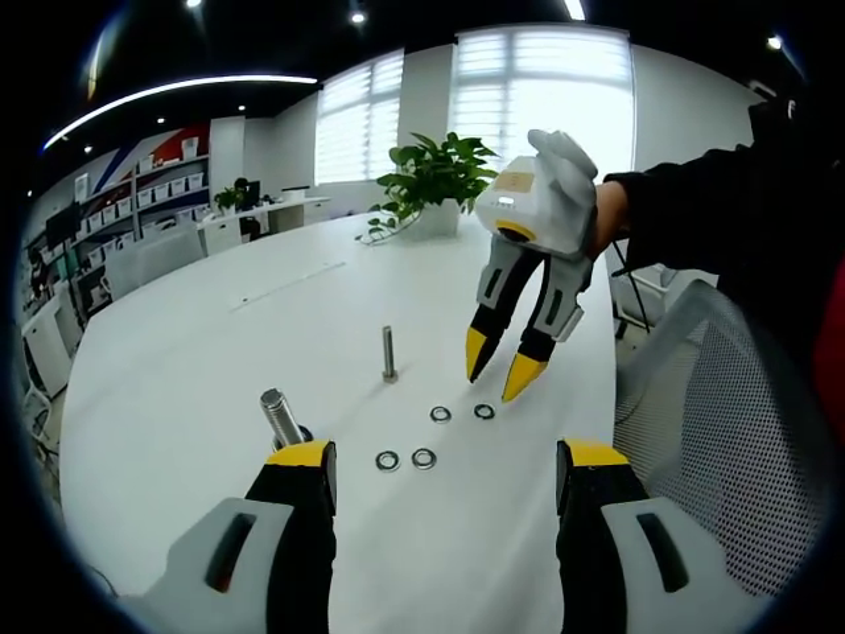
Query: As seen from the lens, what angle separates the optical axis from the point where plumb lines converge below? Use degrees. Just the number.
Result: 62
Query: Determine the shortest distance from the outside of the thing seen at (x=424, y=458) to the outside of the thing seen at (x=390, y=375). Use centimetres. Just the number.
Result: 9.1
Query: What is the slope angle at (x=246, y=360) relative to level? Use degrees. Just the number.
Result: 0
